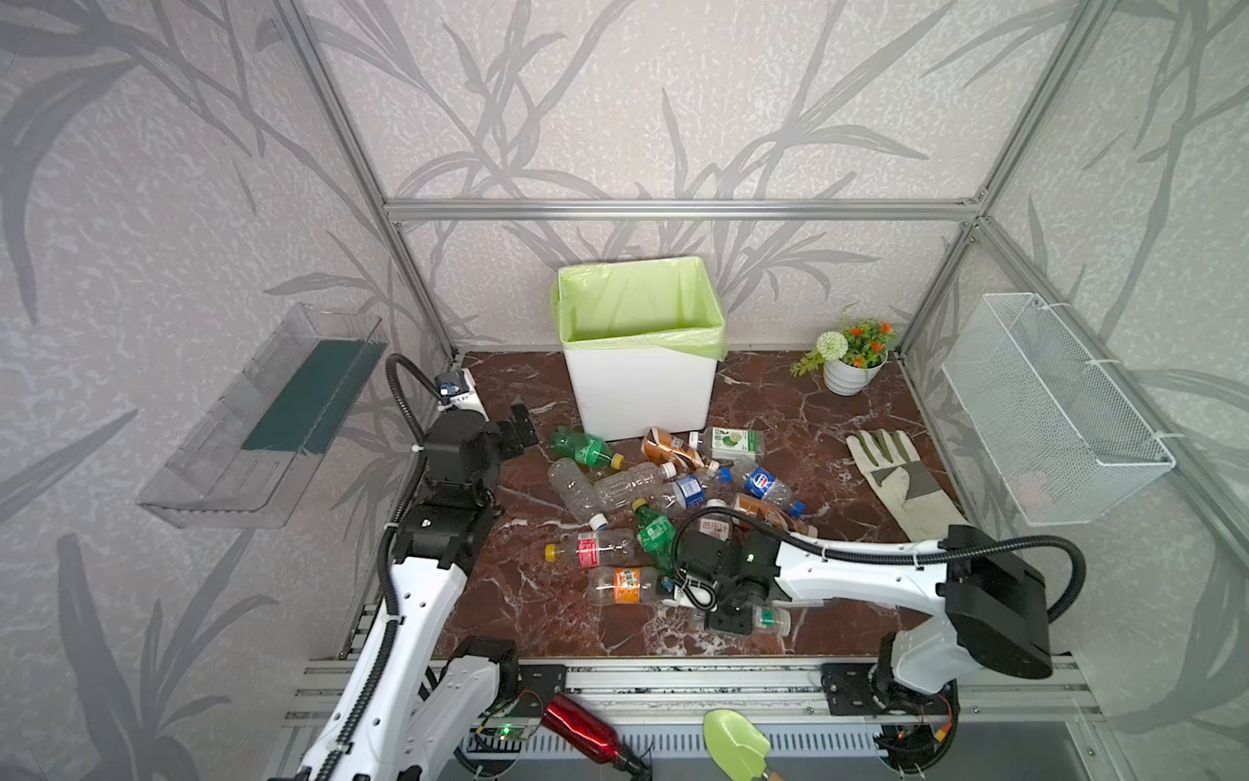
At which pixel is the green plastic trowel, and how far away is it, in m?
(740, 750), 0.700 m
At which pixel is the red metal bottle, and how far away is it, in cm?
(564, 714), 70.3 cm
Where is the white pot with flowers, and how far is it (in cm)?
(847, 357), 104.6 cm
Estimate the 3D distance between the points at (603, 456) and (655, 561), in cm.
23.8
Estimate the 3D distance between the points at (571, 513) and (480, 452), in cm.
41.0
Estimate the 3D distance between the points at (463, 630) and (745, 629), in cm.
47.4
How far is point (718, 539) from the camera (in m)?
0.66
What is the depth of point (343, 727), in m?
0.39
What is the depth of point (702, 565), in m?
0.65
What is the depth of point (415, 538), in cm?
49.7
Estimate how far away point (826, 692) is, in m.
0.75
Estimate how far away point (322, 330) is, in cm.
80.8
